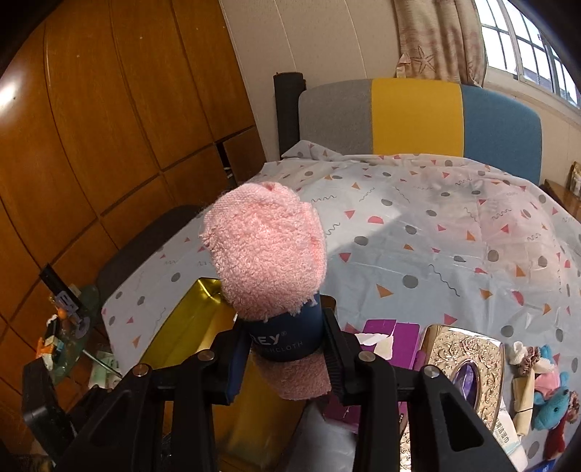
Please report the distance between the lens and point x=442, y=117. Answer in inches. 21.7 inches.
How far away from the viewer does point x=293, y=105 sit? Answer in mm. 980 millimeters.
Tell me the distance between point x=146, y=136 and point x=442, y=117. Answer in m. 1.283 meters.
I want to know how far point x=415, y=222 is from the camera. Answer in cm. 48.3 centimeters.
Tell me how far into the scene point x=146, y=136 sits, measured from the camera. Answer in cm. 81.8 centimeters.
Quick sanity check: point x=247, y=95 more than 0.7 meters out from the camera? Yep.
